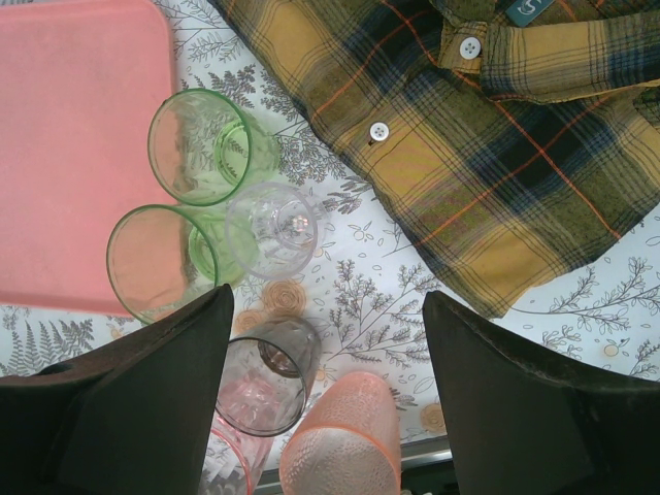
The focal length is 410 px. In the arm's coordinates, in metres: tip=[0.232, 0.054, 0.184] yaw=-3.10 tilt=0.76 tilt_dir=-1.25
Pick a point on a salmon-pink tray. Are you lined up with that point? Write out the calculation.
Salmon-pink tray: at (72, 155)
Going straight down, the gripper lands at: (388, 238)
Error right in the picture ≈ -0.285 m
Error up in the picture ≈ 0.068 m
Picture right, in the arm's axes = (cos(yaw), sin(yaw)) = (cos(-3.10), sin(-3.10)) = (-0.999, -0.042)
Picture up, in the arm's axes = (-sin(yaw), cos(yaw)) = (0.042, -0.999)
Move = error right × picture right + error up × picture up = -0.285 × (-0.999, -0.042) + 0.068 × (0.042, -0.999) = (0.288, -0.056) m
New position = tip + move = (0.232, 0.054) + (0.288, -0.056) = (0.520, -0.002) m
Length of the move = √(0.288² + (-0.056)²) = 0.293 m
Lined up (within 0.02 m)? 0.293 ≥ 0.02, so no
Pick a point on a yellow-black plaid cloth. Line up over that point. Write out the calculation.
Yellow-black plaid cloth: at (495, 155)
Going straight down, the gripper lands at: (388, 238)
Error right in the picture ≈ 0.072 m
Error up in the picture ≈ 0.060 m
Picture right, in the arm's axes = (cos(yaw), sin(yaw)) = (cos(-3.10), sin(-3.10)) = (-0.999, -0.042)
Picture up, in the arm's axes = (-sin(yaw), cos(yaw)) = (0.042, -0.999)
Move = error right × picture right + error up × picture up = 0.072 × (-0.999, -0.042) + 0.060 × (0.042, -0.999) = (-0.069, -0.063) m
New position = tip + move = (0.232, 0.054) + (-0.069, -0.063) = (0.163, -0.009) m
Length of the move = √((-0.069)² + (-0.063)²) = 0.093 m
Lined up before the move (within 0.02 m)? 0.093 ≥ 0.02, so no
